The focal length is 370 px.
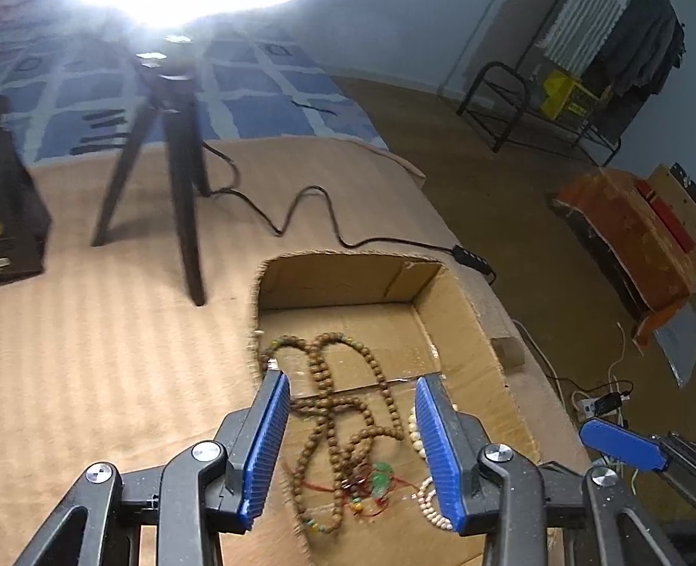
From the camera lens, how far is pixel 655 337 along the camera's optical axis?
1197 millimetres

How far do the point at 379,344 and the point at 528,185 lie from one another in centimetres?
152.3

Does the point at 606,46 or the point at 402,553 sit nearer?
the point at 402,553

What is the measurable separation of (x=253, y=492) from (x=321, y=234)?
325 millimetres

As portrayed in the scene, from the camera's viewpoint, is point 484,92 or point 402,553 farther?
point 484,92

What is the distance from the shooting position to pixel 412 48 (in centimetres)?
157.8

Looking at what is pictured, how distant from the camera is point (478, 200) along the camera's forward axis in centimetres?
123.4

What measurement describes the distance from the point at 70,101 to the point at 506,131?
1.674 m

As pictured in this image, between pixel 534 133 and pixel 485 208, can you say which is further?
pixel 534 133

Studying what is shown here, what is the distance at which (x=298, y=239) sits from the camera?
36.6cm

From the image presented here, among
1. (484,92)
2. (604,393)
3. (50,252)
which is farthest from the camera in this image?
(484,92)

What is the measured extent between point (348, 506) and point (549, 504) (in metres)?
0.192

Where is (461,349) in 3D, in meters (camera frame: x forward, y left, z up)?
(0.299, -0.096, -0.056)

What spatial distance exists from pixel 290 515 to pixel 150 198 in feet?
1.046

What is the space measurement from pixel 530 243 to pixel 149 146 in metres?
1.197

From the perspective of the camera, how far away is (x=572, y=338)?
954 millimetres

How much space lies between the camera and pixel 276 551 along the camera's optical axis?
19.0 cm

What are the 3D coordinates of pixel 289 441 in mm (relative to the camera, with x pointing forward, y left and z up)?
(238, 41, -110)

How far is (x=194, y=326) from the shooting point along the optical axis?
27.3cm

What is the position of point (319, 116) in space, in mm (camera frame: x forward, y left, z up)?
(561, 48, 273)

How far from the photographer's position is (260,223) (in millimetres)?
362

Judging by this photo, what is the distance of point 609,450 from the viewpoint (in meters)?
0.159

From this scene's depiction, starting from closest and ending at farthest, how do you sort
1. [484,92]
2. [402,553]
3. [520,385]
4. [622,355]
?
1. [402,553]
2. [520,385]
3. [622,355]
4. [484,92]
